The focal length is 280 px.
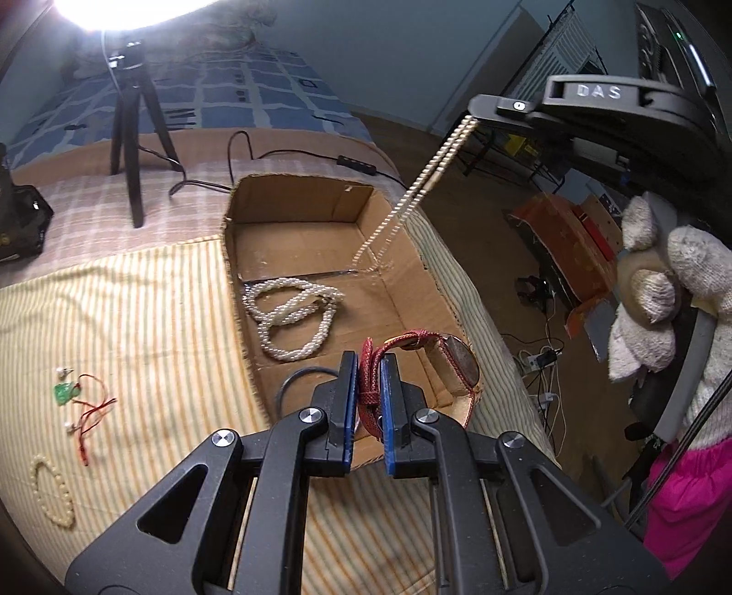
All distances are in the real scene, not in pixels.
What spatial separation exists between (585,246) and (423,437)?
61.71 inches

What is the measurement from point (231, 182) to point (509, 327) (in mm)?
978

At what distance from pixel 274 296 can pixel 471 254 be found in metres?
1.019

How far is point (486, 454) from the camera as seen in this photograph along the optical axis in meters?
0.066

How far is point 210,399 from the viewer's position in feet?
0.596

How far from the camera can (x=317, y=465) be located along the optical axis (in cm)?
6.6

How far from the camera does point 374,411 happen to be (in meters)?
0.112

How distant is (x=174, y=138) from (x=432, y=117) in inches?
77.28

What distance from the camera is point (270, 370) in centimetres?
21.2

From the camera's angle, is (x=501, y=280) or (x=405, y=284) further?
(x=501, y=280)

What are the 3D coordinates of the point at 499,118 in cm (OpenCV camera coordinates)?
(8.0, -10.2, 13.3)

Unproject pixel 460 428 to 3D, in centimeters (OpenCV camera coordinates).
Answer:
(2.8, 4.1, 7.3)

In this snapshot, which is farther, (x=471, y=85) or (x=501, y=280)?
(x=471, y=85)

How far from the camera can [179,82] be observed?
467mm

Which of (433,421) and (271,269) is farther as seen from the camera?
(271,269)

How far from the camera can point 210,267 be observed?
0.243m

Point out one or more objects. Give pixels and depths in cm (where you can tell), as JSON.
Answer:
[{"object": "striped cloth", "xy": [151, 321], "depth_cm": 19.0}, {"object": "thin dark ring", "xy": [298, 380]}, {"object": "white pearl necklace", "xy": [293, 316]}, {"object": "open cardboard box", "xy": [234, 256]}, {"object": "tripod", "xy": [133, 151]}, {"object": "red watch", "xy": [451, 362], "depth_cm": 13.1}]

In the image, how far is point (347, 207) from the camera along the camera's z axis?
330mm
